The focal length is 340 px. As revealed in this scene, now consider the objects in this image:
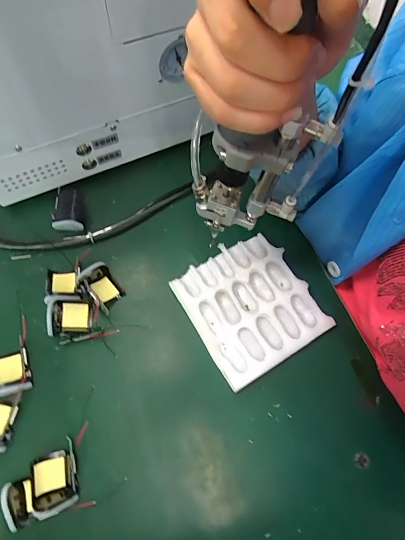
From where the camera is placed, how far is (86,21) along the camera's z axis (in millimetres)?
270

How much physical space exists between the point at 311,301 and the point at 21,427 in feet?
1.02

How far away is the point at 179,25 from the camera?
1.004 feet

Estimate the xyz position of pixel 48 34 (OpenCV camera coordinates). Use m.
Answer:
(-0.119, -0.183, 0.267)

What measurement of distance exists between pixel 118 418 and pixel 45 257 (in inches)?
7.74

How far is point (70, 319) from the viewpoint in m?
0.37

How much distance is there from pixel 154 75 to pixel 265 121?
21.1 centimetres

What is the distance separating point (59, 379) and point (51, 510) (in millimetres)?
108

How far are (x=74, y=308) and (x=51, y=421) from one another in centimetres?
11.0

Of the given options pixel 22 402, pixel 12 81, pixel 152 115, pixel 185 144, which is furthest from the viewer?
pixel 185 144

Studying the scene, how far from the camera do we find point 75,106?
332 mm

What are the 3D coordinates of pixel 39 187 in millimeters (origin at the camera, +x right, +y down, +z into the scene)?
(-189, -96, 399)

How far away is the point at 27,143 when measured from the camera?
341 mm

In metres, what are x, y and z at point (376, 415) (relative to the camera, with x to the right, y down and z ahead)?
(0.187, 0.157, 0.371)

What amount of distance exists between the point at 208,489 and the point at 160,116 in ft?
1.26

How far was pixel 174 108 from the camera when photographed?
0.39 meters

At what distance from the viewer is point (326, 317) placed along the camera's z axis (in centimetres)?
36.4

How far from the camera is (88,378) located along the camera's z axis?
34.1cm

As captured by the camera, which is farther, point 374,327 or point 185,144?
point 185,144

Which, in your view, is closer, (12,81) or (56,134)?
(12,81)

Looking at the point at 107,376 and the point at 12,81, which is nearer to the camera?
the point at 12,81

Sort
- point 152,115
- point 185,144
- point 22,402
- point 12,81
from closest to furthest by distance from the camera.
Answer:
point 12,81 → point 22,402 → point 152,115 → point 185,144

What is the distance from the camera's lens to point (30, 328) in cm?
36.4
